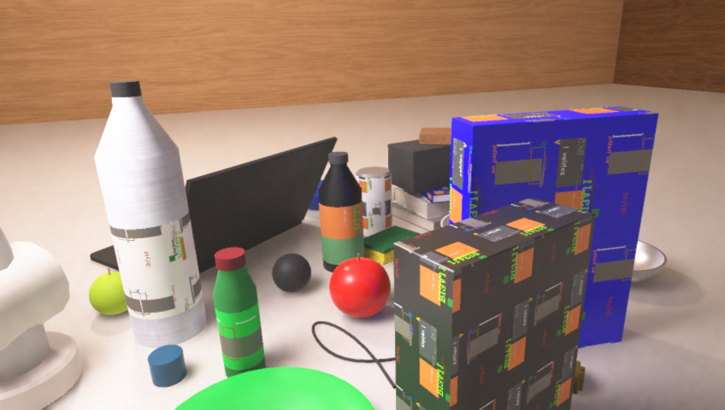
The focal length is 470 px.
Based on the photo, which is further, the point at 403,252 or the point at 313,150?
the point at 313,150

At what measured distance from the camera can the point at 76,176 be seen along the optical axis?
1.408 metres

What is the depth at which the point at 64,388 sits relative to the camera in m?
0.497

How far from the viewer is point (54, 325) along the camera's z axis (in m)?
0.631

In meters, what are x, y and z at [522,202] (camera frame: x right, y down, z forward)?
(0.133, -0.002, 0.394)

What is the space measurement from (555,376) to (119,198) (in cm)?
46.5

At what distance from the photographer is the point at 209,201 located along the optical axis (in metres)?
0.663

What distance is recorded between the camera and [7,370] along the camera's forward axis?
47.1 centimetres

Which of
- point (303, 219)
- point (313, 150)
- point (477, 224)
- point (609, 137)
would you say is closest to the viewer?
point (477, 224)

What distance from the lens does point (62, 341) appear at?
535 mm

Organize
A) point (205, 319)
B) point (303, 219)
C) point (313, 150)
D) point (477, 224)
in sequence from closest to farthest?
point (477, 224)
point (205, 319)
point (313, 150)
point (303, 219)

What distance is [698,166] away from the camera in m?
1.269

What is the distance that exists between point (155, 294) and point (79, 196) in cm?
81.4

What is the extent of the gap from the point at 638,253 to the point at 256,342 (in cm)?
58.4

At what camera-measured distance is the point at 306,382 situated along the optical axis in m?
0.485

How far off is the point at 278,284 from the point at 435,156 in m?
0.396

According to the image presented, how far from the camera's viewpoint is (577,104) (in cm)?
250.4

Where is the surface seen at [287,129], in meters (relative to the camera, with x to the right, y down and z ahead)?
(-0.328, -0.332, 2.080)

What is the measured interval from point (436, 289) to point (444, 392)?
0.241 ft

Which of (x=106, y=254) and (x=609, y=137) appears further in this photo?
(x=106, y=254)

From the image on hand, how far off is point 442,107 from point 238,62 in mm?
1217

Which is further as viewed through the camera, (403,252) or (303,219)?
(303,219)

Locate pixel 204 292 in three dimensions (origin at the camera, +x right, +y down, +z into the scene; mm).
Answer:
(-234, 130, 703)
